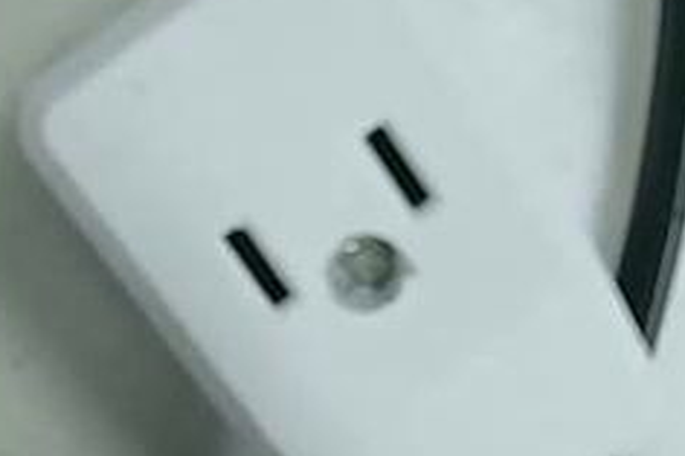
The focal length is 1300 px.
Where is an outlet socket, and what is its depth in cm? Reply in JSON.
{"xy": [352, 274], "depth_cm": 11.0}
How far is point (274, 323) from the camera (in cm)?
10.9
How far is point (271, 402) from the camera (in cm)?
11.1
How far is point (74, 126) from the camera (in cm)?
10.5
